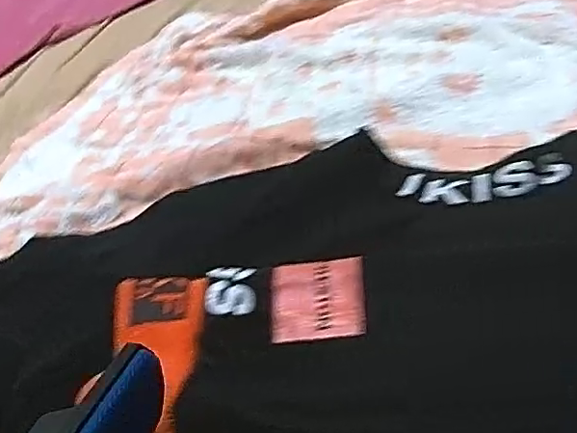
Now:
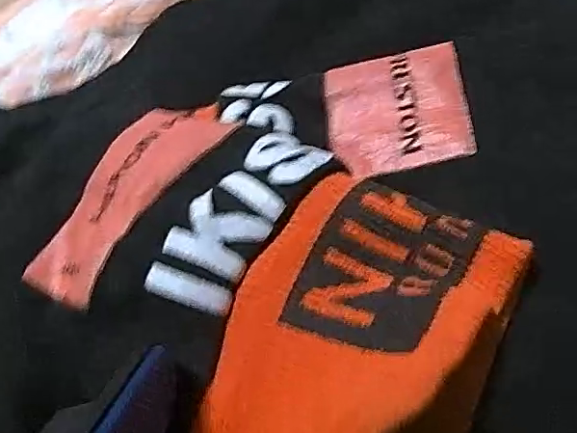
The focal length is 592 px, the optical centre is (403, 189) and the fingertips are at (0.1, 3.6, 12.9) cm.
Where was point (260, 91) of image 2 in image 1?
[234, 274]
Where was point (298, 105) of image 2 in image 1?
[257, 288]
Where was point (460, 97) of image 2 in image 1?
[361, 296]
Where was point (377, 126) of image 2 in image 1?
[303, 310]
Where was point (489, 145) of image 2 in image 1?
[375, 329]
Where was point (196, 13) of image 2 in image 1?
[191, 204]
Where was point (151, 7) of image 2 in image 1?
[155, 183]
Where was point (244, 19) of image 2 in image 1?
[227, 218]
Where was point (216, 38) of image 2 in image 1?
[206, 227]
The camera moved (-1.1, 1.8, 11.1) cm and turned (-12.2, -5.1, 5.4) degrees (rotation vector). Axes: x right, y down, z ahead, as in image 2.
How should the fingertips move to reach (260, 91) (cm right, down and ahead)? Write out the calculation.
Match in image 1: (234, 274)
Lens distortion: too large to triangulate
Estimated depth: about 18.0 cm
Right of the camera: about -4.5 cm
Down from the camera: about -3.1 cm
From the fingertips = (right, down, depth) - fingertips = (-4.5, -3.1, 18.0) - (0.1, 3.6, 12.9) = (-4.6, -6.7, 5.1) cm
If I closed now, would that point be between the fingertips? no
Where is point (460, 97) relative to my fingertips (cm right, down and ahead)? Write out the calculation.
Match in image 1: (361, 296)
Lens distortion: small
With the camera's turn undone = (361, 296) rotated by (12.2, 5.1, -5.4) degrees = (418, 170)
Shift in y = 170 - 97 = 73 px
Pixels from centre = 170 - 189 = -19 px
Depth = (focal length * move down - pixels from centre * move ahead) / shift = (592 * 1.8 - (-19) * 11.1) / 73 = (1065.6 - (-210.9)) / 73 = 1276.5 / 73 = 17.5 cm
Right of the camera = (x - centre x) * depth / focal length = (460 - 403) * 17.5 / 592 = 1.7 cm
Down from the camera = (y - centre y) * depth / focal length = (97 - 189) * 17.5 / 592 = -2.7 cm
From the fingertips = (right, down, depth) - fingertips = (1.7, -2.7, 17.5) - (0.1, 3.6, 12.9) = (1.6, -6.3, 4.6) cm
If I closed now, would that point be between the fingertips? no
